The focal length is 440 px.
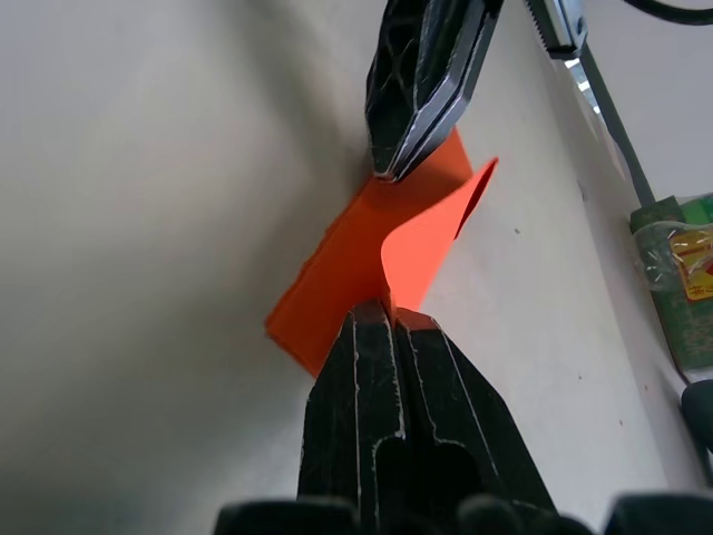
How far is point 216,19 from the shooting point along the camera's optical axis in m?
0.116

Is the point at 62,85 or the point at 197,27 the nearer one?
the point at 62,85

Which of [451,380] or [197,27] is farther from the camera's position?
[197,27]

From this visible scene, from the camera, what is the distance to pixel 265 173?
11.1 cm

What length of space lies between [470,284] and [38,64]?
0.143m

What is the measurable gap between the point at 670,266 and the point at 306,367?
0.468m

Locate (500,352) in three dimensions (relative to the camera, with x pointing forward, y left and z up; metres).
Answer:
(0.168, -0.055, -0.034)

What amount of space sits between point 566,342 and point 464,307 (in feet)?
0.320

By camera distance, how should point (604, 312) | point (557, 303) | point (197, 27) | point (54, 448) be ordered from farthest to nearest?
point (604, 312) → point (557, 303) → point (197, 27) → point (54, 448)

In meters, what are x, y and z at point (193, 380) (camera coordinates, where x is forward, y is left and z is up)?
(0.080, 0.030, -0.021)

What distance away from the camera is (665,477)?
26.9 centimetres

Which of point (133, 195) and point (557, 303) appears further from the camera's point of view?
point (557, 303)

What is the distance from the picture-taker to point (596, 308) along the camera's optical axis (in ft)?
0.950

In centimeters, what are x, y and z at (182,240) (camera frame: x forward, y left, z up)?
(8.7, 3.5, 0.5)

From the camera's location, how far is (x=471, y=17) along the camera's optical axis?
0.119m

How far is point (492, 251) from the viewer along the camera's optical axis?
196 millimetres

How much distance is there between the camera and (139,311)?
7.7 cm

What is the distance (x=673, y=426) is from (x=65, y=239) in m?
0.420

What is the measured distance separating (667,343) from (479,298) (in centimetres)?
37.7

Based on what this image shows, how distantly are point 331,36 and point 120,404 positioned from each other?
0.463 feet

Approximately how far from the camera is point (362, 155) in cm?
14.7

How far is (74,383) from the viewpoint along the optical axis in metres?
0.066

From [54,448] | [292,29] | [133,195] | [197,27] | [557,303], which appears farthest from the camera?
[557,303]
